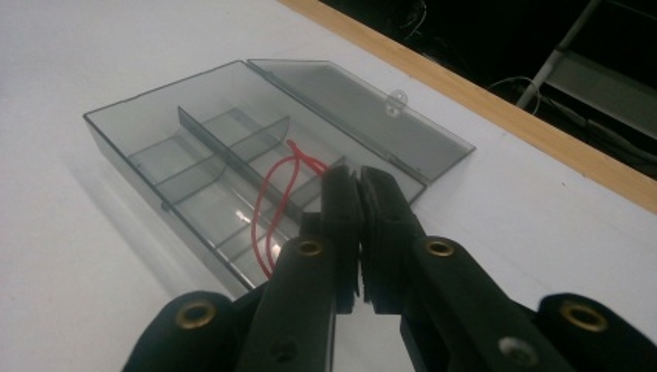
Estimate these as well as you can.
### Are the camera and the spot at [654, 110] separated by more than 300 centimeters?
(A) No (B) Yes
A

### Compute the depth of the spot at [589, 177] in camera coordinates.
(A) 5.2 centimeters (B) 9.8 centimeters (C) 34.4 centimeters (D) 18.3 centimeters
C

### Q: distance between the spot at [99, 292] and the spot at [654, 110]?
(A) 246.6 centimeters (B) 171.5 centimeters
B

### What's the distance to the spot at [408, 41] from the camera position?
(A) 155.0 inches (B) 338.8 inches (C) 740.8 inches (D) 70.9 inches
D

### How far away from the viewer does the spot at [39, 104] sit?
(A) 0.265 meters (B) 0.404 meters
A

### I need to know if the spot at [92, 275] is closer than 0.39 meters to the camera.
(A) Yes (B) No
A

